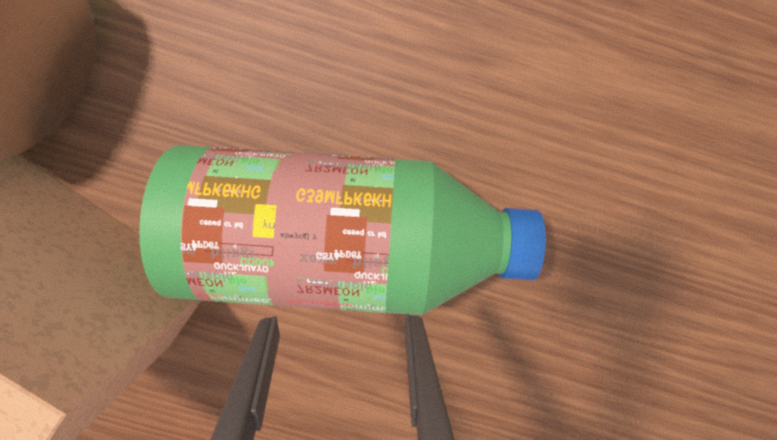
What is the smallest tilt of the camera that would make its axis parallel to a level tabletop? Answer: 78°
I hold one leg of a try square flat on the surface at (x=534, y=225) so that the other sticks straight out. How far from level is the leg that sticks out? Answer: 43°
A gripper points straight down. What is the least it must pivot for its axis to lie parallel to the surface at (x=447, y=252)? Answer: 57°
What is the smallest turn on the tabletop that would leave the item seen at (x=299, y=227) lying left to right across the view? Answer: 4°
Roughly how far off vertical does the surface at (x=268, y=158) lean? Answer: 18°
